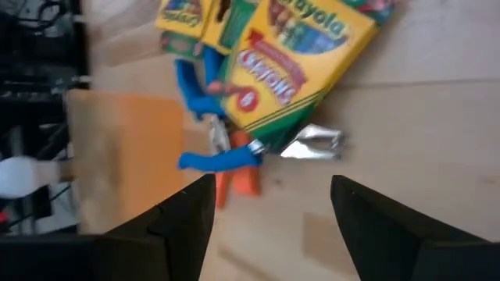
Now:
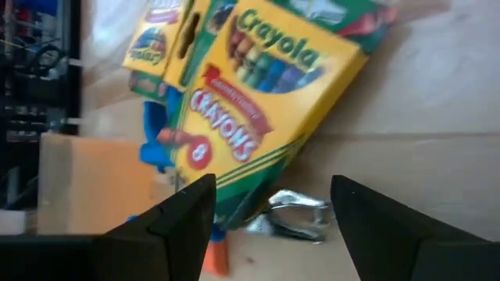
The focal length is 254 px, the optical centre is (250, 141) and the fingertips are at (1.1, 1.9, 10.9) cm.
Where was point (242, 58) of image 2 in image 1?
[282, 25]
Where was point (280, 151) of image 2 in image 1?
[313, 96]
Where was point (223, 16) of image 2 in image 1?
out of view
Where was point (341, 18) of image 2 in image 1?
out of view
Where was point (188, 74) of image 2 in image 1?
[227, 36]
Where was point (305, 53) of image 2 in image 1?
[334, 24]
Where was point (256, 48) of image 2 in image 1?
[295, 18]
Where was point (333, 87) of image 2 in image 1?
[354, 50]
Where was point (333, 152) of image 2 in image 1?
[349, 98]
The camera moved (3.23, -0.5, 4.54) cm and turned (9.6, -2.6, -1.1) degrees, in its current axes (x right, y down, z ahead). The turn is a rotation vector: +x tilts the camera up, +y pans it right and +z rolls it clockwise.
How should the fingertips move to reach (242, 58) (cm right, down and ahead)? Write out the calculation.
Match in image 1: (282, 25)
Lens distortion: small
Without the rotation = (282, 25) rotated by (-9.6, 2.6, 1.1) degrees = (293, 73)
Parallax in x = 293 - 242 = 51 px
Pixels from centre = 293 - 250 = 43 px
Depth = (focal length · move right - pixels from centre · move ahead) / parallax = (254 · 3.23 - 43 · 4.54) / 51 = (820.42 - 195.22) / 51 = 625.2 / 51 = 12.3 cm
Right of the camera = (x - centre x) · depth / focal length = (242 - 250) · 12.3 / 254 = -0.4 cm
Down from the camera = (y - centre y) · depth / focal length = (58 - 141) · 12.3 / 254 = -4.0 cm
Offset = (right, down, depth) - fingertips = (-0.4, -4.0, 12.3) - (1.1, 1.9, 10.9) = (-1.5, -5.9, 1.4) cm
Is that point where the fingertips would close? no
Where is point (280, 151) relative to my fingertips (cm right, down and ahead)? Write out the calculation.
Match in image 1: (313, 96)
Lens distortion: small
Without the rotation = (313, 96) rotated by (-9.6, 2.6, 1.1) degrees = (325, 140)
Parallax in x = 325 - 280 = 45 px
Pixels from centre = 325 - 250 = 75 px
Depth = (focal length · move right - pixels from centre · move ahead) / parallax = (254 · 3.23 - 75 · 4.54) / 45 = (820.42 - 340.5) / 45 = 479.92 / 45 = 10.7 cm
Right of the camera = (x - centre x) · depth / focal length = (280 - 250) · 10.7 / 254 = 1.3 cm
Down from the camera = (y - centre y) · depth / focal length = (151 - 141) · 10.7 / 254 = 0.4 cm
Offset = (right, down, depth) - fingertips = (1.3, 0.4, 10.7) - (1.1, 1.9, 10.9) = (0.2, -1.5, -0.2) cm
Is that point where the fingertips would close? maybe
